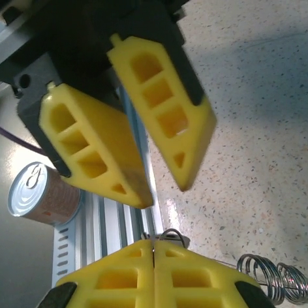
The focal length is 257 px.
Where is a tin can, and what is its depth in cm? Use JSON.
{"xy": [42, 196], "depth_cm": 30.6}
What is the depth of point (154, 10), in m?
0.089
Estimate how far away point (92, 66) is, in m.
0.129
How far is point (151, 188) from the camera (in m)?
0.314
